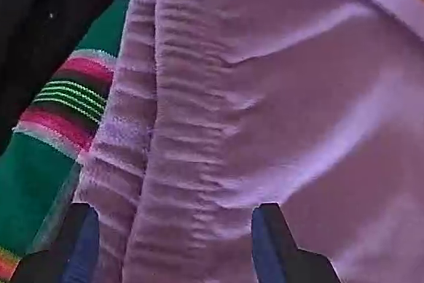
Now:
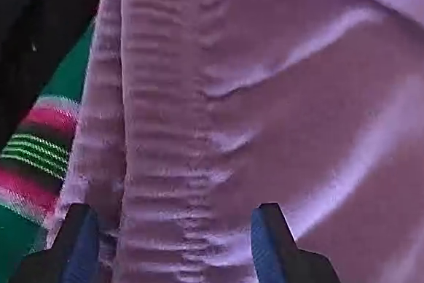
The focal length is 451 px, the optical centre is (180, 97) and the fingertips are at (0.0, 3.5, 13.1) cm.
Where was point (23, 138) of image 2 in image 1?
[61, 84]
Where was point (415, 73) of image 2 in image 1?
[397, 66]
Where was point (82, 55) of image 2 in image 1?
[117, 17]
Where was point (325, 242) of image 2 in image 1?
[313, 204]
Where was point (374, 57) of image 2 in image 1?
[363, 47]
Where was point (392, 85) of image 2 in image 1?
[377, 73]
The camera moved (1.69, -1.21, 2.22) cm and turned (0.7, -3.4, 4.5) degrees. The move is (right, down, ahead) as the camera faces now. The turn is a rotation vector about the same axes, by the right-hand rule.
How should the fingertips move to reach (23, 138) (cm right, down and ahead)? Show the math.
Same point in image 1: (61, 84)
Lens distortion: small
Without the rotation = (61, 84) rotated by (-0.7, 3.4, -4.5) degrees = (89, 98)
Shift in x = 89 - 23 = 66 px
Pixels from centre = 89 - 180 = -91 px
Depth = (focal length * move right - pixels from centre * move ahead) / shift = (451 * 1.69 - (-91) * 2.22) / 66 = (762.19 - (-202.02)) / 66 = 964.21 / 66 = 14.6 cm
Right of the camera: about -5.3 cm
Down from the camera: about 1.4 cm
Offset = (right, down, depth) - fingertips = (-5.3, 1.4, 14.6) - (0.0, 3.5, 13.1) = (-5.3, -2.1, 1.5) cm
Between the fingers? no
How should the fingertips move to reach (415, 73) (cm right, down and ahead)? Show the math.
Same point in image 1: (397, 66)
Lens distortion: too large to triangulate
Depth by eye: about 19.3 cm
Right of the camera: about 11.2 cm
Down from the camera: about -1.2 cm
Offset = (right, down, depth) - fingertips = (11.2, -1.2, 19.3) - (0.0, 3.5, 13.1) = (11.2, -4.7, 6.2) cm
Between the fingers? no
